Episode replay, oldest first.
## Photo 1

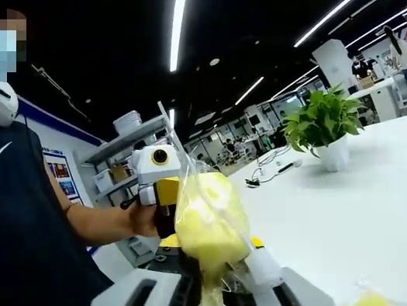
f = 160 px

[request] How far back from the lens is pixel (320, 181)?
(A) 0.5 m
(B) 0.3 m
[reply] A
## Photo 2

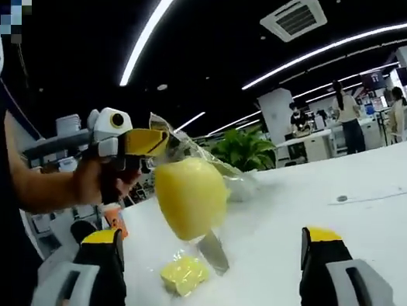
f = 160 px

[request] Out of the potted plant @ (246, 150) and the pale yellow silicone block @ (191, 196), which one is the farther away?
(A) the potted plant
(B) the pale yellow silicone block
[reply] A
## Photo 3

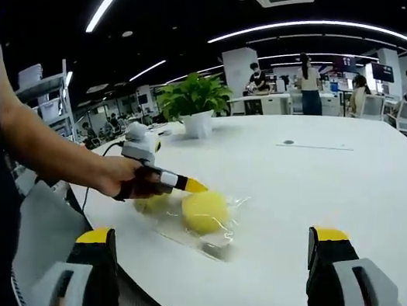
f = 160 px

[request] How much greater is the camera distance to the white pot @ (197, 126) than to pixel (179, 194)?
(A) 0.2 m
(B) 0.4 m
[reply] B
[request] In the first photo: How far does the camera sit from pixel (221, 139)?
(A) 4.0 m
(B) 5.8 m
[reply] B
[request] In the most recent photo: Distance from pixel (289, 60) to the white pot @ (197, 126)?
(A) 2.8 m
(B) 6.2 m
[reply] B
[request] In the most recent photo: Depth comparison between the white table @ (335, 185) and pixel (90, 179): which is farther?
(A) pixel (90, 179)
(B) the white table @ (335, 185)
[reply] B
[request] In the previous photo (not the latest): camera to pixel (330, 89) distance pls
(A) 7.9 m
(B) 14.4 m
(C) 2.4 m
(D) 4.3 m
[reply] D
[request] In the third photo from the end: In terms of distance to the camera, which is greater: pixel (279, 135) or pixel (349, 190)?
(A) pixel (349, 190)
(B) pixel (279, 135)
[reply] B
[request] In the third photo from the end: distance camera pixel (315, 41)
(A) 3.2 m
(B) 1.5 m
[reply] A
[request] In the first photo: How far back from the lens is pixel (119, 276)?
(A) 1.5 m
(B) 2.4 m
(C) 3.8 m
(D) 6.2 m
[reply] A
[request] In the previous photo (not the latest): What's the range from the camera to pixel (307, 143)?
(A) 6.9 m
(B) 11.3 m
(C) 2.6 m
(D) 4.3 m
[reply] C
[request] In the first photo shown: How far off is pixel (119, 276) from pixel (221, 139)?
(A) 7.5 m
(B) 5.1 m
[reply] B
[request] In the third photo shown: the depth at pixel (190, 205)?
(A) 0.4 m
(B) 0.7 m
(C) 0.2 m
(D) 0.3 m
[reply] D
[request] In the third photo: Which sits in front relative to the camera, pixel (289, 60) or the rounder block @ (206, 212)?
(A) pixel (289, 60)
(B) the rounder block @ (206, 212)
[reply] B
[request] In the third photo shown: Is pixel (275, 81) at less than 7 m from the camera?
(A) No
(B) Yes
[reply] B
